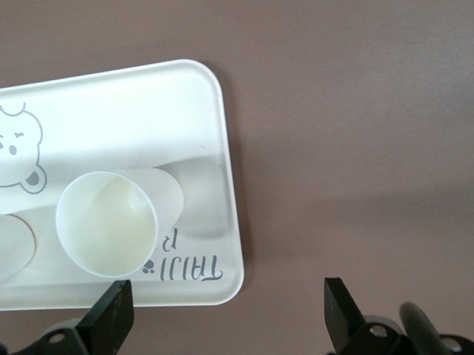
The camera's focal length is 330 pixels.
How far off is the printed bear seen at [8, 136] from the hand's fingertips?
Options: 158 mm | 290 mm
290 mm
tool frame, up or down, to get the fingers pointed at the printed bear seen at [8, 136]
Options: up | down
up
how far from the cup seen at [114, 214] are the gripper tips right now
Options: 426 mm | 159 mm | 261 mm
159 mm
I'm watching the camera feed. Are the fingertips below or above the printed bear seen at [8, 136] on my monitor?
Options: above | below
below
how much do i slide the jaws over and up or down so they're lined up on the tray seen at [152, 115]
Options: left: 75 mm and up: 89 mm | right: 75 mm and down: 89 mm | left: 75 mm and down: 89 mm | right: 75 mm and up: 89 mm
left: 75 mm and up: 89 mm
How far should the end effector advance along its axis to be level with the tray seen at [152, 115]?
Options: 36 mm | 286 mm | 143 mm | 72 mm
143 mm
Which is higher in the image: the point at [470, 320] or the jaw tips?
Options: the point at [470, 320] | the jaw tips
the jaw tips
